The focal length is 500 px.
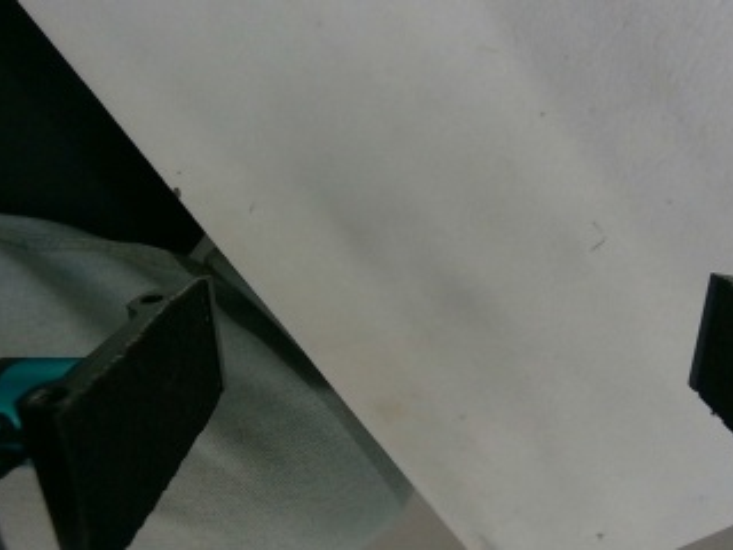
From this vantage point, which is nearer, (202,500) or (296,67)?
(296,67)

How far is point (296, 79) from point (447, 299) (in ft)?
0.255

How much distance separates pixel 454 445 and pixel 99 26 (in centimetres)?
16.8

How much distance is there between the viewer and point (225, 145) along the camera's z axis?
0.153 meters

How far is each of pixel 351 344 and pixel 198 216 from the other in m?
0.063

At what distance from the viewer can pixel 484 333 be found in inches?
5.86

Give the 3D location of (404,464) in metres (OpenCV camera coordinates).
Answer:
(0.013, 0.063, 0.164)

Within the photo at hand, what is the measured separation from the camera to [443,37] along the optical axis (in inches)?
5.25

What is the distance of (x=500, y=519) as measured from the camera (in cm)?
16.1

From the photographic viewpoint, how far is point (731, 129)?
12.2cm

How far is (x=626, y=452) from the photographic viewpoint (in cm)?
14.7

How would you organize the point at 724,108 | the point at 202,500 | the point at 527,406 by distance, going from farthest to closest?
1. the point at 202,500
2. the point at 527,406
3. the point at 724,108

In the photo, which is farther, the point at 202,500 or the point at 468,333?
the point at 202,500

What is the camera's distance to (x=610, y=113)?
12.8cm

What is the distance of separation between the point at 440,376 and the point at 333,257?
0.050 metres

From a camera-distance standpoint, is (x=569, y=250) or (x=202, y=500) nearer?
(x=569, y=250)

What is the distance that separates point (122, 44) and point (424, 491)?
0.554 feet

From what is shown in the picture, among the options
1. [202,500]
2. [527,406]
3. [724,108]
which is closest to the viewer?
[724,108]

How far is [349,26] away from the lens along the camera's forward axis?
0.453ft

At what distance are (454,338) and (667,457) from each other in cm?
7.5

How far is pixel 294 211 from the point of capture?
0.502 ft

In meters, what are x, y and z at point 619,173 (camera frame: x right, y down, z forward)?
(0.069, -0.028, 0.131)

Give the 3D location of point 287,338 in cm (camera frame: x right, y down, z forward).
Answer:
(-2.7, 2.2, 17.6)
